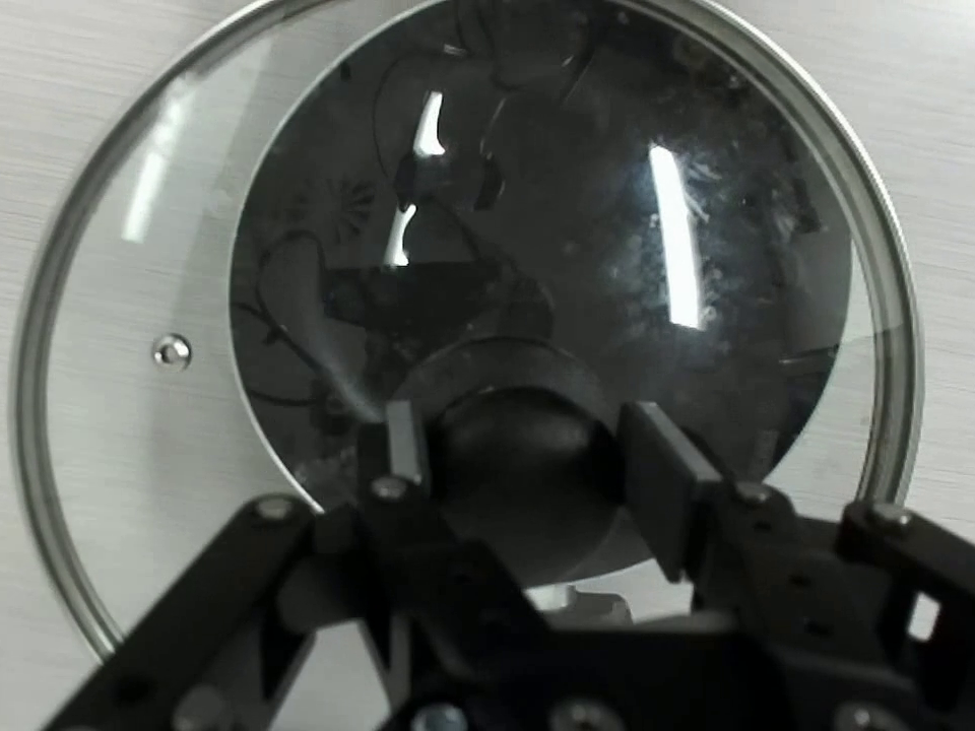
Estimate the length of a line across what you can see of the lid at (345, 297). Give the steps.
True span ≈ 24.0 cm
Edge pixels: (15, 361), (885, 194)
Span in pixels = √((885 − 15)² + (361 − 194)²) = 886 px
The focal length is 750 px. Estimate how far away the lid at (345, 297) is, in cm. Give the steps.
Depth = focal length × true span ÷ span in pixels = 750 × 24.0 ÷ 886 = 20.3 cm
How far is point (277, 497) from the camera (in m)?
0.118
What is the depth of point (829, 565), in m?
0.101
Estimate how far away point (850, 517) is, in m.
0.119
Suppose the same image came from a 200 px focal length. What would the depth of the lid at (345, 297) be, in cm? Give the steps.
Depth = focal length × true span ÷ span in pixels = 200 × 24.0 ÷ 886 = 5.4 cm
